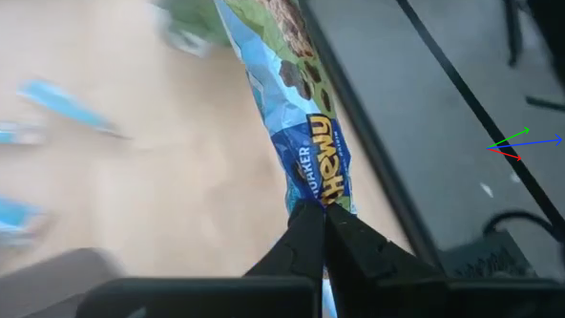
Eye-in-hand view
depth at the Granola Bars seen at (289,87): 4.1 inches
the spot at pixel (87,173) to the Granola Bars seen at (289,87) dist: 12.1 inches
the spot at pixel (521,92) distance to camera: 60.9 inches
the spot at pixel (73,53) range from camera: 15.5 inches
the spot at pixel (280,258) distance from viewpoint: 2.6 inches
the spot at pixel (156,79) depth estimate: 15.3 inches
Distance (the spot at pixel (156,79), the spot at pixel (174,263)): 8.9 inches
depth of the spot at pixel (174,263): 11.6 inches
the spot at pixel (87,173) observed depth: 12.9 inches
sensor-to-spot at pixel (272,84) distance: 4.1 inches
